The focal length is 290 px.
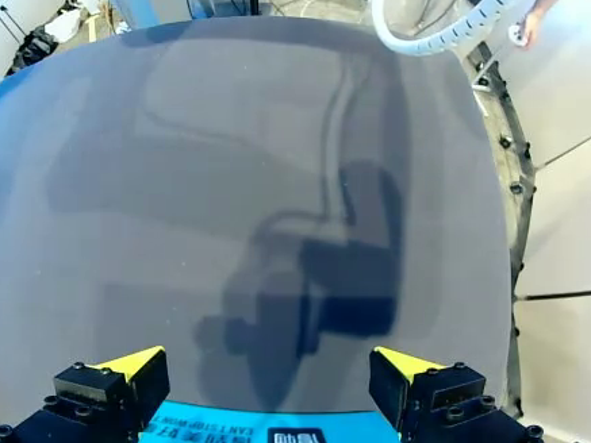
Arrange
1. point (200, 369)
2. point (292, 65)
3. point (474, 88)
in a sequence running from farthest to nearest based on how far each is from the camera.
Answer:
1. point (474, 88)
2. point (292, 65)
3. point (200, 369)

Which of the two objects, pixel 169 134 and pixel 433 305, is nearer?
pixel 433 305

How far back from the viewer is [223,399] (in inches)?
11.00

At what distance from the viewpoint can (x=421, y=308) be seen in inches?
12.93

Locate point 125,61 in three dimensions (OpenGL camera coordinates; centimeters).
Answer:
(-30.3, 30.7, -40.0)

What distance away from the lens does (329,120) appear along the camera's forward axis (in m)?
0.386

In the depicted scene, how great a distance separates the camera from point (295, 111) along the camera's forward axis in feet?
1.266

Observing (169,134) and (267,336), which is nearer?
(267,336)

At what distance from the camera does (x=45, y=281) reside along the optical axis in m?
0.290

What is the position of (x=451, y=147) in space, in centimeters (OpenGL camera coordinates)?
(24.8, 12.0, -39.8)

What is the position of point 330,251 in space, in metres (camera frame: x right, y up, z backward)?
(0.042, -0.036, -0.337)

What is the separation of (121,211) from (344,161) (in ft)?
0.996

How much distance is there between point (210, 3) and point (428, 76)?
79.8cm

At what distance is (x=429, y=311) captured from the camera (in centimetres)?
32.8

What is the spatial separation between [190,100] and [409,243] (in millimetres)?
367

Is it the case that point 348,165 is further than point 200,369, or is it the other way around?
point 348,165

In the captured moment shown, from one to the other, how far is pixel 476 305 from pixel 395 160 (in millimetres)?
238

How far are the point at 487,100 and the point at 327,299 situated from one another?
1.937m

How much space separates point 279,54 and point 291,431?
523 mm

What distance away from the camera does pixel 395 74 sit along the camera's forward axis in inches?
16.83

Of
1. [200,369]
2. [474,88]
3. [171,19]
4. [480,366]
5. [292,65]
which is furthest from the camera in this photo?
[474,88]

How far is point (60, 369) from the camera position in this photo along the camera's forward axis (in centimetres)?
25.9

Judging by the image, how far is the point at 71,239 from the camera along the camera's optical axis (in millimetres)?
311
